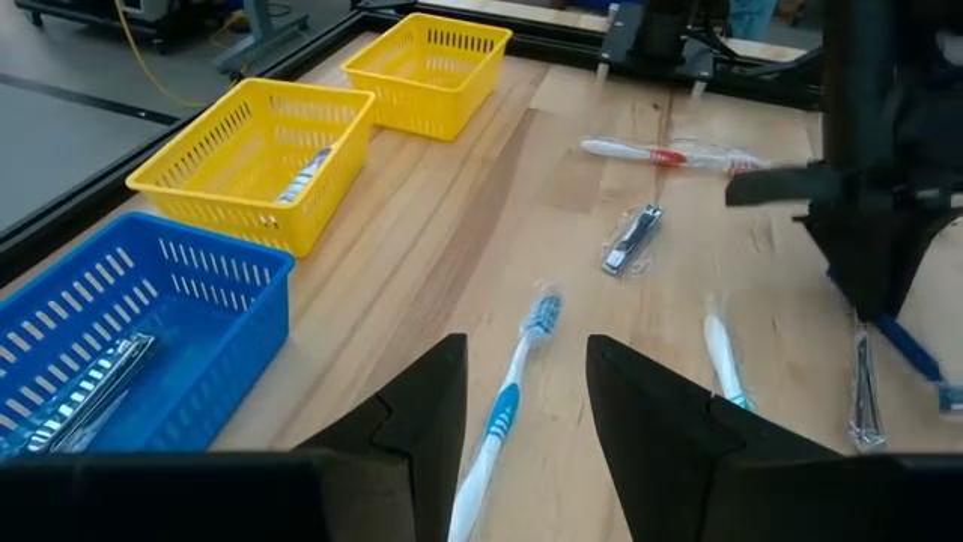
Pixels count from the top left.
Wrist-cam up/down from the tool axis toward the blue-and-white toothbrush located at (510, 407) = down
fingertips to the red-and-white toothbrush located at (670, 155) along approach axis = 34.5cm
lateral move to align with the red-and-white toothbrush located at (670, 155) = 15.2cm to the right
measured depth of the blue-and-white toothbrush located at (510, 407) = 25.4cm
